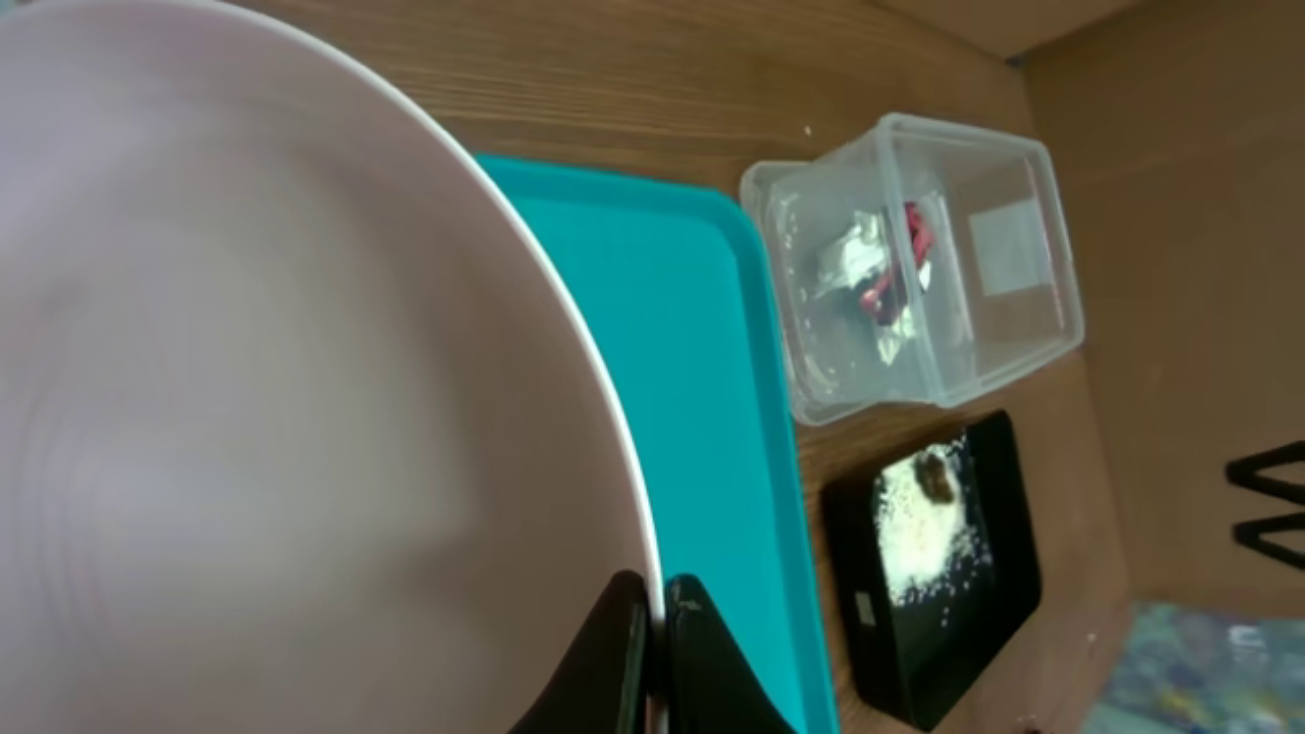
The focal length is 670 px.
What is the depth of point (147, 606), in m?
0.127
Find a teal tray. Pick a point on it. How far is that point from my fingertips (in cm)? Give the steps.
Where the fingertips would meet: pixel (646, 604), depth ≈ 9.5 cm
Teal tray: pixel (649, 243), depth ≈ 38.9 cm
Forward = object depth − fingertip depth = 38.9 − 9.5 = 29.4 cm
Right of the fingertips ≈ -0.1 cm
Down from the fingertips ≈ -10.7 cm
Total distance = √(forward² + right² + down²) = √(29.4² + (-0.1)² + (-10.7)²) = 31.3 cm
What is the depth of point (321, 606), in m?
0.129
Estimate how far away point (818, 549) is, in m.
0.465
